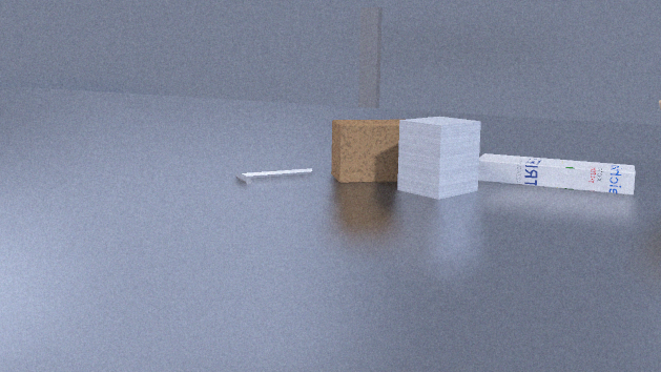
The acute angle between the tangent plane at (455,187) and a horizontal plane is 90°.
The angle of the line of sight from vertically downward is 78°.
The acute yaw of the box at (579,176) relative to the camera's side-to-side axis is 23°.
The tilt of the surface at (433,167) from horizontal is 90°.
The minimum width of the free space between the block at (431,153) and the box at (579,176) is 27 millimetres.
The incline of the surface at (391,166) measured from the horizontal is 90°.
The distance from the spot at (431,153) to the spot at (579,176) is 111 millimetres.
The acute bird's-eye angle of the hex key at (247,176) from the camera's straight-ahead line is 64°.
